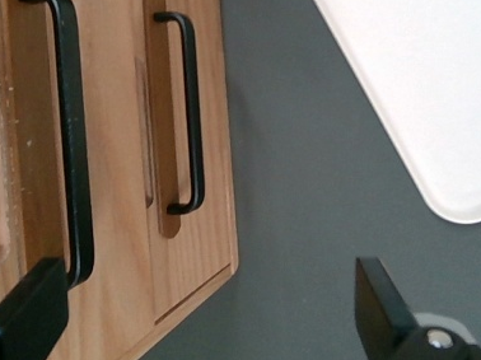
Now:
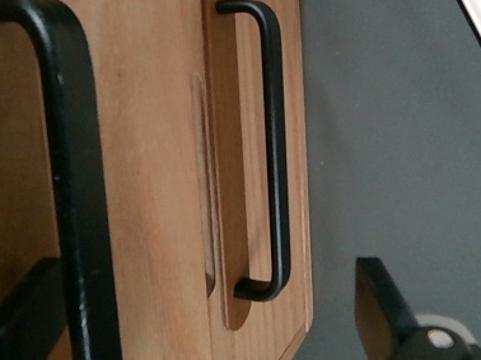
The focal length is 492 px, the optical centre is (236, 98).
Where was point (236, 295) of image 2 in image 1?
[168, 212]
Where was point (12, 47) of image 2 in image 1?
[35, 16]
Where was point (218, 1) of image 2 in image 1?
[154, 13]
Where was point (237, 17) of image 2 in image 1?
[168, 25]
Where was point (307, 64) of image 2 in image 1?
[227, 68]
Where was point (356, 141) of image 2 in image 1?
[263, 123]
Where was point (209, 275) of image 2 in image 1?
[148, 195]
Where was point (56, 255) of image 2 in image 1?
[58, 127]
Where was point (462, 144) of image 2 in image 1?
[333, 118]
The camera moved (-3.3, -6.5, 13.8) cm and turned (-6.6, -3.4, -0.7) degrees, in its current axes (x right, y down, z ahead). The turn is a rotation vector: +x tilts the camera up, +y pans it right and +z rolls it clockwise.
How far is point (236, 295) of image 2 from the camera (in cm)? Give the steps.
In image 1: (168, 212)
Lens distortion: small
With the camera's turn undone = (168, 212) rotated by (6.6, 3.4, 0.7) degrees = (198, 152)
Disparity in y = 152 − 295 = -143 px
Pixels from centre = 152 − 98 = 54 px
Depth = (focal length × move down − pixels from centre × move ahead) ÷ disparity = (492 × (-6.5) − 54 × 13.8) ÷ (-143) = (-3198 − 745.2) ÷ (-143) = -3943.2 ÷ (-143) = 27.6 cm
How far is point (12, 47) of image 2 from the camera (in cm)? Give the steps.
In image 1: (35, 16)
Lens distortion: small
With the camera's turn undone = (35, 16) rotated by (6.6, 3.4, 0.7) degrees = (65, -43)
Disparity in y = -43 − 47 = -90 px
Pixels from centre = -43 − 98 = -141 px
Depth = (focal length × move down − pixels from centre × move ahead) ÷ disparity = (492 × (-6.5) − (-141) × 13.8) ÷ (-90) = (-3198 − (-1945.8)) ÷ (-90) = -1252.2 ÷ (-90) = 13.9 cm
